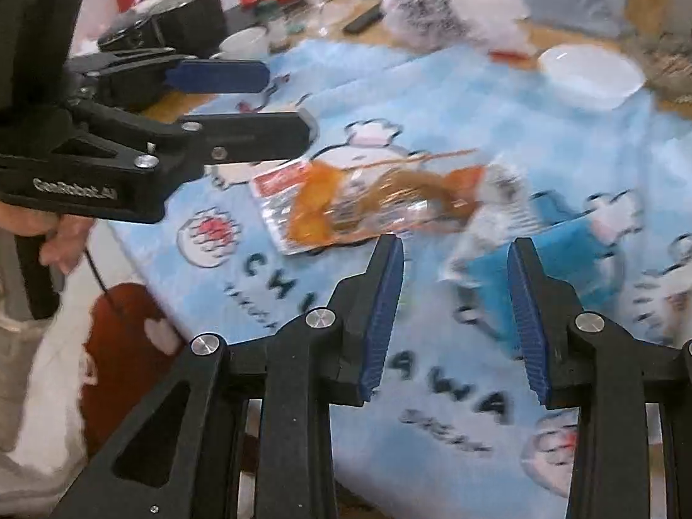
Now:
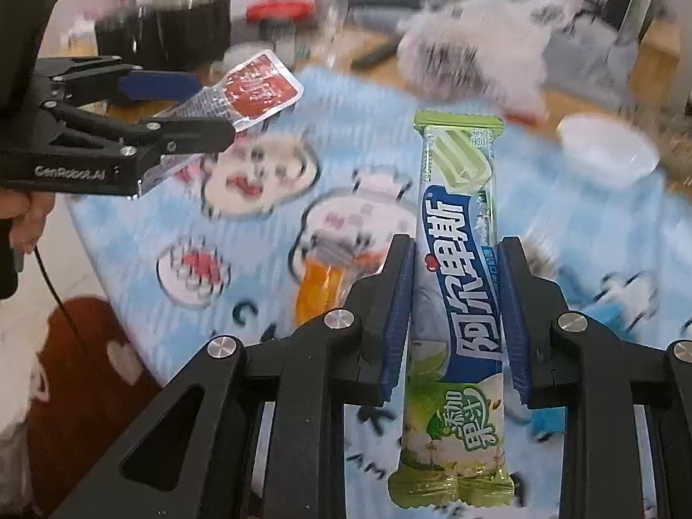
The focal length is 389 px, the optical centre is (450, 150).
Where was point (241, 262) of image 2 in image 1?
[250, 221]
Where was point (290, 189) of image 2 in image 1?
hidden
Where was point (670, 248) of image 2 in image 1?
[658, 166]
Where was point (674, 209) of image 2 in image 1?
[663, 128]
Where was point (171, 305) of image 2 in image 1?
[191, 269]
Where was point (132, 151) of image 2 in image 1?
moved
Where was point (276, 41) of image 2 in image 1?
[269, 22]
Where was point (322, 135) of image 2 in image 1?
[317, 99]
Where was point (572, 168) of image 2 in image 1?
[557, 96]
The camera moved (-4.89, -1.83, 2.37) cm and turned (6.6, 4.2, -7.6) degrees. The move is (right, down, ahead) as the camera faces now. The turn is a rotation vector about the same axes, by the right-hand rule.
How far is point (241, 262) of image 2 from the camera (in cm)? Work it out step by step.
Match in image 1: (250, 221)
Lens distortion: too large to triangulate
Depth ~ 29.4 cm
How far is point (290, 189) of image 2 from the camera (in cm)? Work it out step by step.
Match in image 1: hidden, so can't triangulate
Depth ~ 38.4 cm
